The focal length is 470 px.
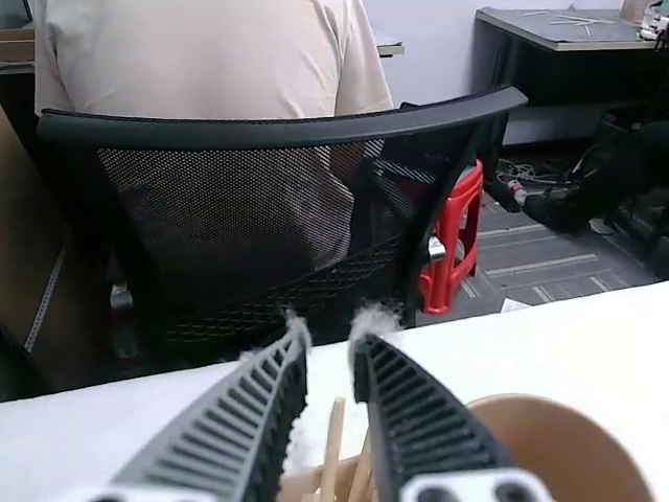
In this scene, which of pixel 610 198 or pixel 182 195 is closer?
pixel 182 195

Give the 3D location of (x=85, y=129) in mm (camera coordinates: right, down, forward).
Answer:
(-195, -94, 390)

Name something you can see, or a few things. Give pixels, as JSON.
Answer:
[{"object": "black mesh chair", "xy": [260, 208]}]

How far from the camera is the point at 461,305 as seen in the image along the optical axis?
1.227 meters

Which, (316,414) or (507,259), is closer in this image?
(316,414)

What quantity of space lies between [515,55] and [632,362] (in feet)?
4.936

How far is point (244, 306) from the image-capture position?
24.67 inches

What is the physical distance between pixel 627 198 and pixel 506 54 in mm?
645

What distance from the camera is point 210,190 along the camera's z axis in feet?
1.593

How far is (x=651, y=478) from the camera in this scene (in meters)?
0.339

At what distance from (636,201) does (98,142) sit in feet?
5.162

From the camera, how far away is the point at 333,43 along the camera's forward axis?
2.059 ft

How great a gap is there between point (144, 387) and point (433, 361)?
0.236m

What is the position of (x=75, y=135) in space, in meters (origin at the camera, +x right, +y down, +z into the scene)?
(-0.202, -0.089, 0.390)

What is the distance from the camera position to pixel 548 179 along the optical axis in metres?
1.662

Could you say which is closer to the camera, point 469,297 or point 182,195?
point 182,195

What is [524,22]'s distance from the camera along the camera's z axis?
158.7 cm

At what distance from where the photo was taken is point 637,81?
5.777ft
